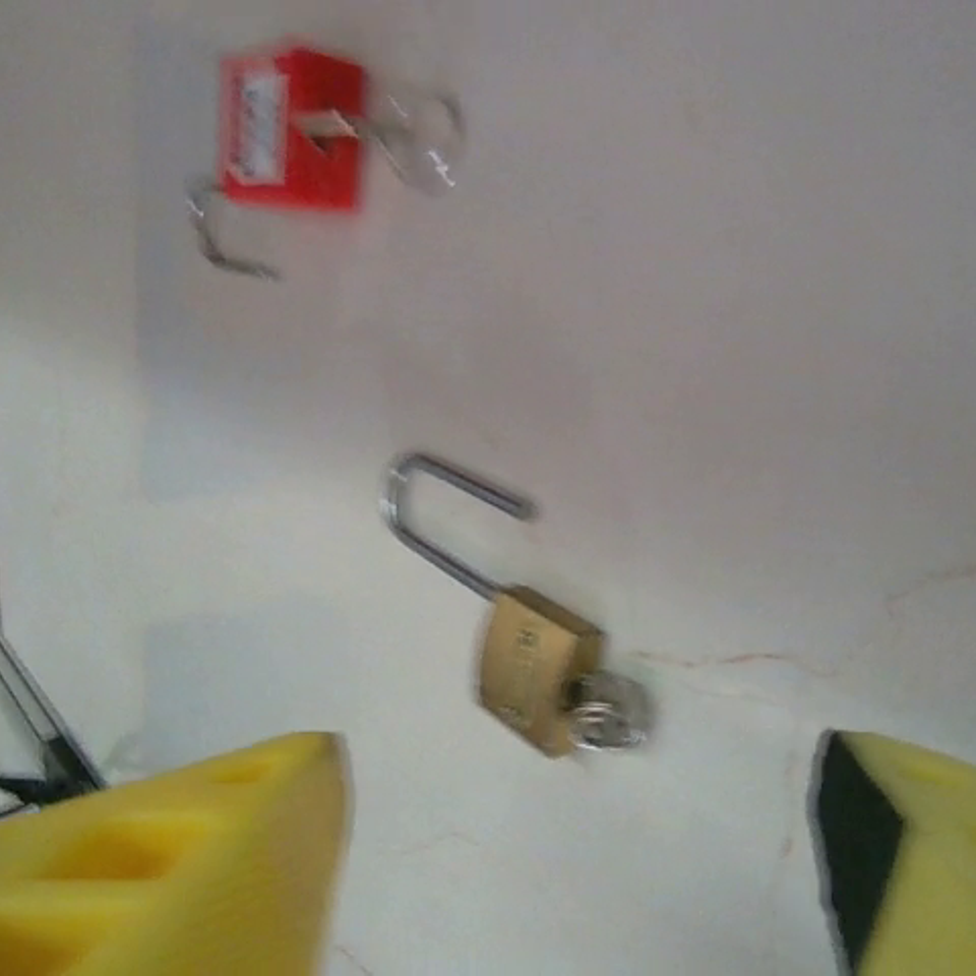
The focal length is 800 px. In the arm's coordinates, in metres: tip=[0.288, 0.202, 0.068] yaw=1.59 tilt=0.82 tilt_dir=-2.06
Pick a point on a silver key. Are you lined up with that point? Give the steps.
Silver key: pixel (615, 712)
Where the gripper would land if it went straight down: (817, 660)
Error right in the image ≈ -0.043 m
Error up in the image ≈ -0.021 m
Image right, in the arm's axes = (cos(yaw), sin(yaw)) = (cos(1.59), sin(1.59)) = (-0.019, 1.000)
Image up, in the arm's axes = (-sin(yaw), cos(yaw)) = (-1.000, -0.019)
Move = error right * image right + error up * image up = -0.043 * (-0.019, 1.000) + (-0.021) * (-1.000, -0.019) = (0.022, -0.043) m
Goal = tip + move = (0.288, 0.202) + (0.022, -0.043) = (0.310, 0.159) m
Length of the move = sqrt(0.022^2 + (-0.043)^2) = 0.048 m
Lined up (within 0.02 m)? 0.048 >= 0.02, so no
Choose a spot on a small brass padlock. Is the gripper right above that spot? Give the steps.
Small brass padlock: pixel (537, 667)
Where the gripper would land if it went straight down: (817, 660)
Error right in the image ≈ -0.059 m
Error up in the image ≈ -0.013 m
Image right, in the arm's axes = (cos(yaw), sin(yaw)) = (cos(1.59), sin(1.59)) = (-0.019, 1.000)
Image up, in the arm's axes = (-sin(yaw), cos(yaw)) = (-1.000, -0.019)
Move = error right * image right + error up * image up = -0.059 * (-0.019, 1.000) + (-0.013) * (-1.000, -0.019) = (0.014, -0.059) m
Goal = tip + move = (0.288, 0.202) + (0.014, -0.059) = (0.302, 0.143) m
Length of the move = sqrt(0.014^2 + (-0.059)^2) = 0.061 m
Lined up (within 0.02 m)? 0.061 >= 0.02, so no
